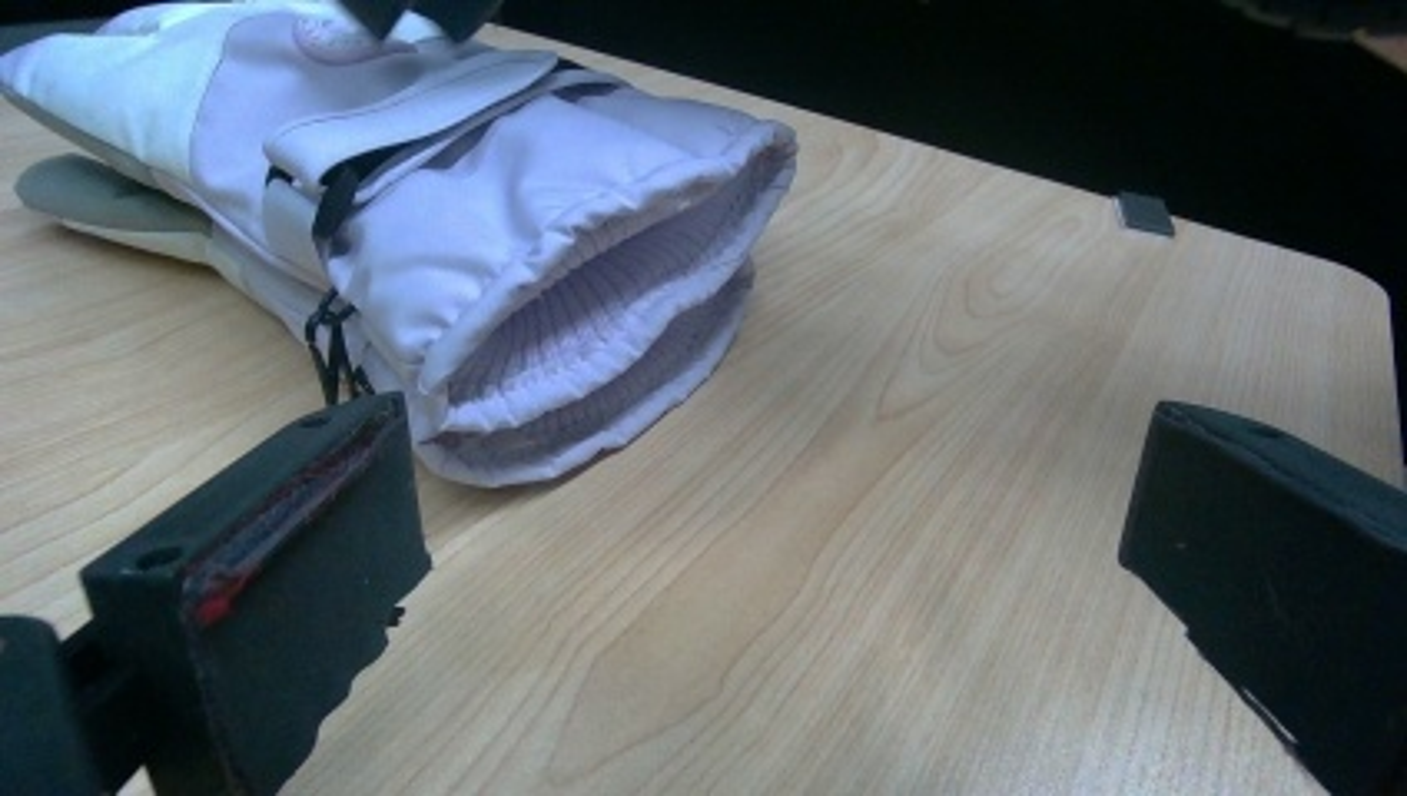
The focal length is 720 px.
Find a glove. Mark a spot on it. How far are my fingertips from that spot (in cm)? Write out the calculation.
Where the fingertips would meet: at (765, 446), depth ≈ 11.4 cm
Glove: at (519, 207), depth ≈ 15.0 cm
Forward = object depth − fingertip depth = 15.0 − 11.4 = 3.6 cm
Right of the fingertips ≈ -4.8 cm
Down from the fingertips ≈ -4.7 cm
Total distance = √(forward² + right² + down²) = √(3.6² + (-4.8)² + (-4.7)²) = 7.6 cm
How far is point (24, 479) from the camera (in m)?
0.16
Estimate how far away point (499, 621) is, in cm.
14.5
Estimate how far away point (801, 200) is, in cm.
32.9
